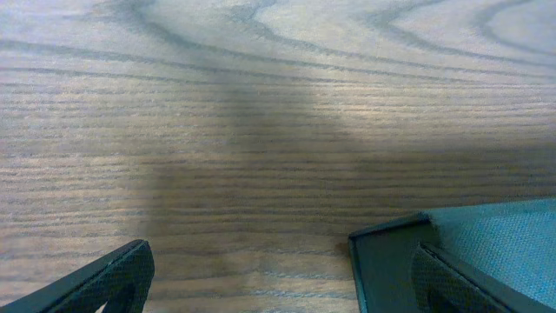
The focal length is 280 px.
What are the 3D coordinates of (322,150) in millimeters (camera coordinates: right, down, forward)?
(27, -4, 183)

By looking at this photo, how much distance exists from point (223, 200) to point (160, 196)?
3.6cm

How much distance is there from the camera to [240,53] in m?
0.201

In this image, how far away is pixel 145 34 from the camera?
0.196 metres

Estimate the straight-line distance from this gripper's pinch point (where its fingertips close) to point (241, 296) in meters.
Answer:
0.069

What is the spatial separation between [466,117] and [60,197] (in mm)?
270

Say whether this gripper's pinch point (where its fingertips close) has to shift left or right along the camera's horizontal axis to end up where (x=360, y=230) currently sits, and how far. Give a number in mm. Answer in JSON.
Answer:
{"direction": "right", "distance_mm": 44}

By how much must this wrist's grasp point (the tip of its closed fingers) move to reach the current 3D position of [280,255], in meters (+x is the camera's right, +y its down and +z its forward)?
(0.001, 0.021, 0.063)

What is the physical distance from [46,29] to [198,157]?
138 millimetres

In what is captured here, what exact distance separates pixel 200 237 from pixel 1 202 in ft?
0.349

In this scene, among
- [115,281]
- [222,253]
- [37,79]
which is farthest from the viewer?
[37,79]

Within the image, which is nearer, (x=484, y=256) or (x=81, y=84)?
(x=484, y=256)

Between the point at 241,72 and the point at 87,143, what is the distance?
105 mm

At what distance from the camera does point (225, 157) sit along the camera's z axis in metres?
0.173

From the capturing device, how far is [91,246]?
147 millimetres

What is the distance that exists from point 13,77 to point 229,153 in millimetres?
142

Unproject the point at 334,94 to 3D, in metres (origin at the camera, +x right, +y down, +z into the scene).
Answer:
(0.038, -0.044, 0.199)

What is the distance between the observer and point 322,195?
17.3 centimetres

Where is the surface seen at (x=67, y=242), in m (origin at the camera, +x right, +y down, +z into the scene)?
(-0.112, 0.045, 0.146)

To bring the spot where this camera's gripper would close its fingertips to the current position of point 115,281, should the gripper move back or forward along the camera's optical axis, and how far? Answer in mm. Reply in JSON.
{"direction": "back", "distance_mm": 17}

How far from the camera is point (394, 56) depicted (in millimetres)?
219

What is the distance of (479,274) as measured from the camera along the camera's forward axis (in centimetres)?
6.9

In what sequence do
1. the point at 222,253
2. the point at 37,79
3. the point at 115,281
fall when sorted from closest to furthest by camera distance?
the point at 115,281 < the point at 222,253 < the point at 37,79

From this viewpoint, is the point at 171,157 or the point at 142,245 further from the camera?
the point at 171,157

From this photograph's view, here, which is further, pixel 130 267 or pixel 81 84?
pixel 81 84

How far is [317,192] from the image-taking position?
0.569 feet

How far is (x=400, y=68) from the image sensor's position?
0.216 m
